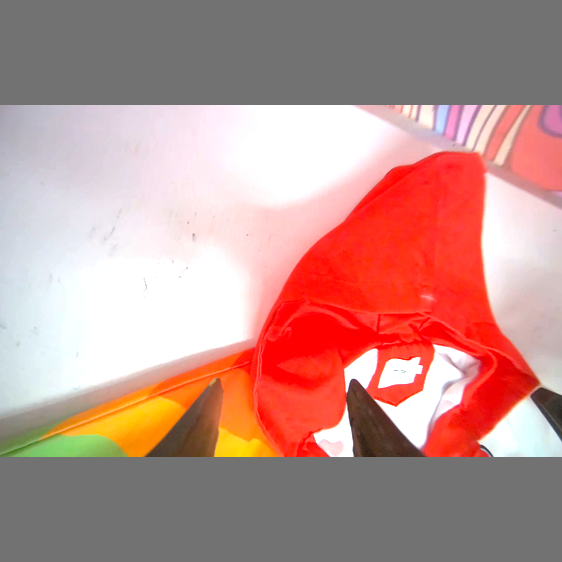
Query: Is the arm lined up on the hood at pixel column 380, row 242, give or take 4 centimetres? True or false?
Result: false
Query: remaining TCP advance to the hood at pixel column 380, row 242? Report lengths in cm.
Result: approximately 9.0 centimetres
